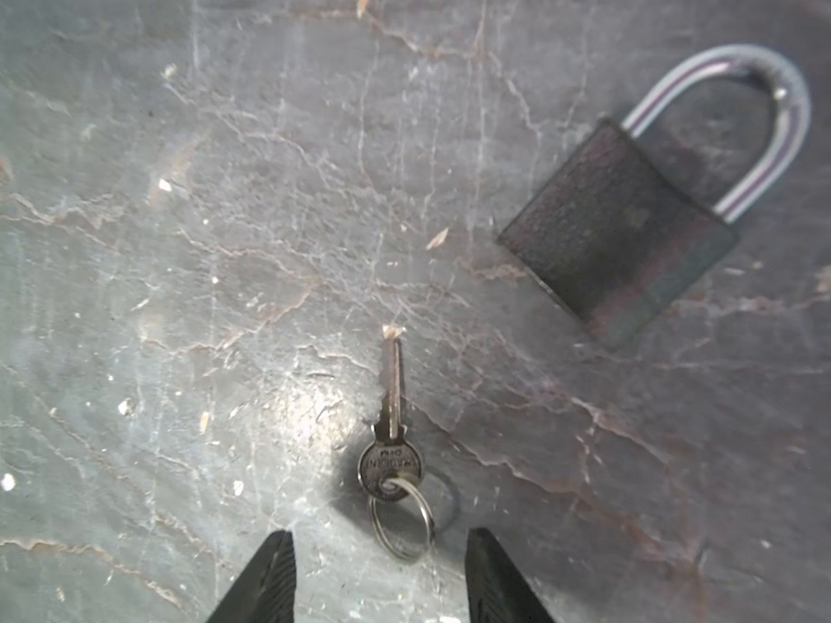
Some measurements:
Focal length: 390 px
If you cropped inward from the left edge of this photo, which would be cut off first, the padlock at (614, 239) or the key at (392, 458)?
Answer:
the key
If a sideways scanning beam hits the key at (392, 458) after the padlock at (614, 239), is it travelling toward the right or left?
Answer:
left
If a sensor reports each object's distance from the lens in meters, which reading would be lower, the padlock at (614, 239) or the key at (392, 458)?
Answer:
the padlock
